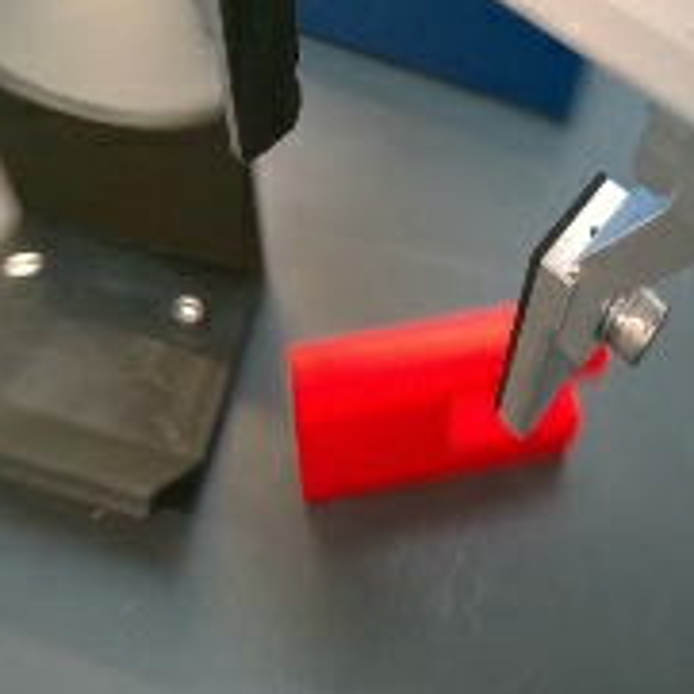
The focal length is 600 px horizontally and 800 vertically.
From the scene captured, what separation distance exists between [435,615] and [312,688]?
44 millimetres

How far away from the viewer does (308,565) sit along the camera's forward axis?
0.679 feet

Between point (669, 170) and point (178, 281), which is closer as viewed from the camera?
point (669, 170)

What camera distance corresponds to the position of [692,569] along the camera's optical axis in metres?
0.205

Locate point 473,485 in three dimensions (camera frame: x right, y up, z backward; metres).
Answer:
(0.047, -0.038, -0.220)

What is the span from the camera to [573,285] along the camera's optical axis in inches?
4.06

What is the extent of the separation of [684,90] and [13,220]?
27.9cm

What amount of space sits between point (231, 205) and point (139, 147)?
0.124ft

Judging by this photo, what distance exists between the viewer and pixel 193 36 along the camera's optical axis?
34.8 centimetres

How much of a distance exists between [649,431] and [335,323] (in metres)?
0.129

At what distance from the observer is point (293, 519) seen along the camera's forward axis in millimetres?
214

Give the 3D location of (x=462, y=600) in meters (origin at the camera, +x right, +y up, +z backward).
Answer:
(0.039, -0.065, -0.201)

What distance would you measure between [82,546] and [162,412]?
4.5 cm

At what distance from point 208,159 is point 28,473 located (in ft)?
0.336

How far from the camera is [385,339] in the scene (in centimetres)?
18.5

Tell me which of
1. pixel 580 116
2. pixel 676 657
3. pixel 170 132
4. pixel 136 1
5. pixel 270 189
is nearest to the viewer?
pixel 676 657

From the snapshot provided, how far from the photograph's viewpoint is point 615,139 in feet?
1.007

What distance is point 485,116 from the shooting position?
12.40 inches

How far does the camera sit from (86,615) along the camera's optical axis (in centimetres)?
20.0

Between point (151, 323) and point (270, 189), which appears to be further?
point (270, 189)

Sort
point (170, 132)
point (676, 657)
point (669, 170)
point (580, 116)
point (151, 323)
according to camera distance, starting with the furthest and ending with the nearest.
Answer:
point (580, 116)
point (151, 323)
point (170, 132)
point (676, 657)
point (669, 170)

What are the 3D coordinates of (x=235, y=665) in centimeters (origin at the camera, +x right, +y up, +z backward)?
(-3.6, -7.7, -19.2)

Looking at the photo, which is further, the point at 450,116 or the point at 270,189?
the point at 450,116
